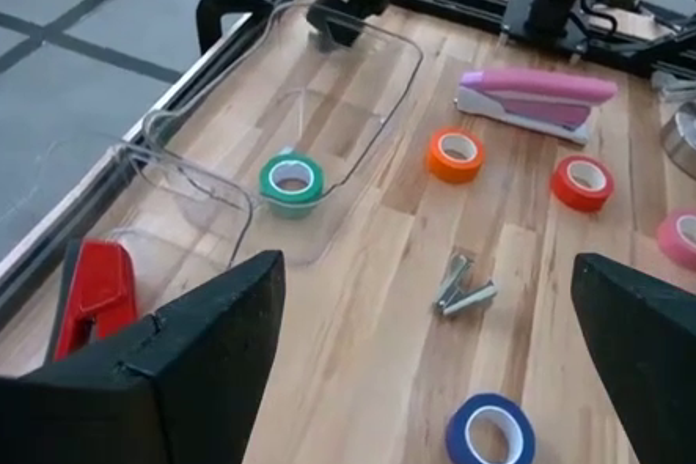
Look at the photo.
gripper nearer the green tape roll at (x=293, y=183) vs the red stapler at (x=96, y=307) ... red stapler
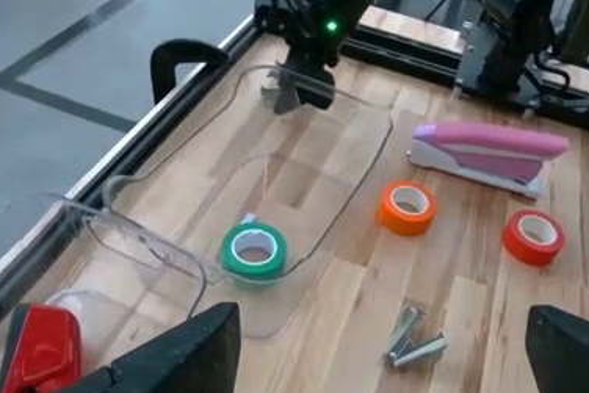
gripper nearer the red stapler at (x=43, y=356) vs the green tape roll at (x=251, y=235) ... red stapler
